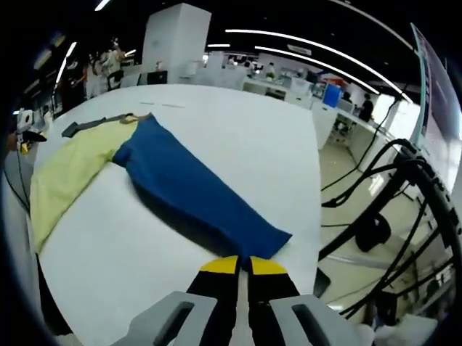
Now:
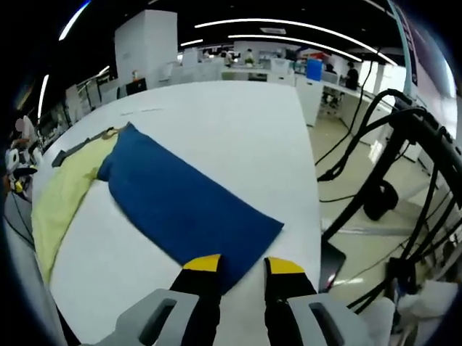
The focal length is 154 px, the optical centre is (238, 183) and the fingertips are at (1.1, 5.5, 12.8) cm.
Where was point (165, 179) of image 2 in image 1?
[184, 178]
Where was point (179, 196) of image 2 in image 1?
[197, 196]
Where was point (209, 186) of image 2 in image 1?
[224, 191]
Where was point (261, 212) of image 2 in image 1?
[270, 224]
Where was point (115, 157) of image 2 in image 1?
[134, 145]
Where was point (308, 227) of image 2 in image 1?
[307, 245]
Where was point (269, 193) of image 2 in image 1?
[279, 209]
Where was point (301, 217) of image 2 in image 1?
[302, 236]
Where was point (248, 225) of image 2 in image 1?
[258, 233]
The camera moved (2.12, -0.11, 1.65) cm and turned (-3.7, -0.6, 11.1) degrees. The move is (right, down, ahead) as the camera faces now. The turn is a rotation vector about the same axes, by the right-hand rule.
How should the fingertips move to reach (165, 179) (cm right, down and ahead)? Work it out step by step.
In image 1: (184, 178)
Lens distortion: too large to triangulate
Depth by eye: about 17.4 cm
Right of the camera: about -8.9 cm
Down from the camera: about -0.6 cm
From the fingertips = (right, down, depth) - fingertips = (-8.9, -0.6, 17.4) - (1.1, 5.5, 12.8) = (-10.0, -6.1, 4.6) cm
Between the fingers? no
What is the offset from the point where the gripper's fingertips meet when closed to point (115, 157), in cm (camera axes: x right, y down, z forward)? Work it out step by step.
In image 1: (134, 145)
Lens distortion: too large to triangulate
Depth by eye: about 21.1 cm
Right of the camera: about -22.1 cm
Down from the camera: about -4.8 cm
From the fingertips = (right, down, depth) - fingertips = (-22.1, -4.8, 21.1) - (1.1, 5.5, 12.8) = (-23.2, -10.3, 8.3) cm
Between the fingers? no
